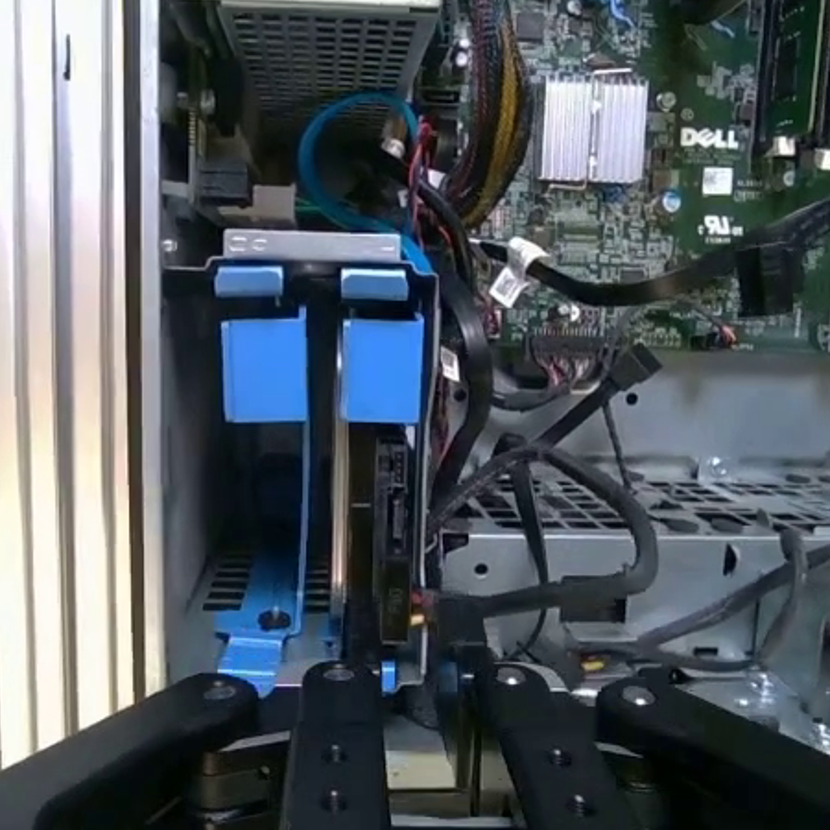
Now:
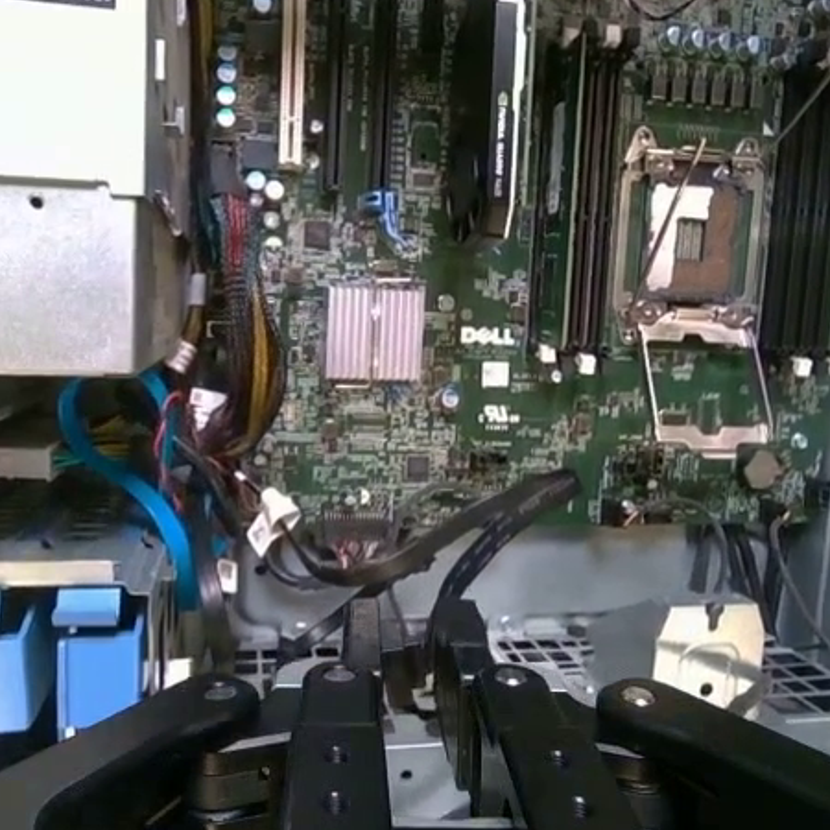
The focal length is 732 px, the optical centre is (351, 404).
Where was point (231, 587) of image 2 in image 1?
[454, 375]
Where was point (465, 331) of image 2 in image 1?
[685, 132]
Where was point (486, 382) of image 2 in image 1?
[707, 190]
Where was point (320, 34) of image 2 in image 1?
out of view
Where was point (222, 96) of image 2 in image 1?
out of view
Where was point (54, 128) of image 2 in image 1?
out of view
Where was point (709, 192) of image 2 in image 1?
out of view
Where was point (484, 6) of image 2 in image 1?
out of view
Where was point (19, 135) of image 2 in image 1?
out of view
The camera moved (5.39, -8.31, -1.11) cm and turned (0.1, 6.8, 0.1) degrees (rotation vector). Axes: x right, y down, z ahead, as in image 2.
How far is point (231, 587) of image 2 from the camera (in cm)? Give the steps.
Match in image 1: (454, 375)
Lens distortion: small
With the camera's turn undone = (454, 375) rotated by (-0.1, -6.8, -0.1) degrees = (366, 376)
Disparity in y = 376 - 587 = -211 px
Pixels from centre = 376 - 404 = -28 px
Depth = (focal length * move down - pixels from centre * move ahead) / disparity = (732 * (-8.31) - (-28) * (-1.11)) / (-211) = (-6082.92 - 31.08) / (-211) = -6114 / (-211) = 29.0 cm
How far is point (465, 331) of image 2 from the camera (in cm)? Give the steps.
Match in image 1: (685, 132)
Lens distortion: small
With the camera's turn undone = (685, 132) rotated by (-0.1, -6.8, -0.1) degrees = (584, 145)
Disparity in y = 145 - 331 = -186 px
Pixels from centre = 145 - 404 = -259 px
Depth = (focal length * move down - pixels from centre * move ahead) / disparity = (732 * (-8.31) - (-259) * (-1.11)) / (-186) = (-6082.92 - 287.49) / (-186) = -6370.41 / (-186) = 34.2 cm
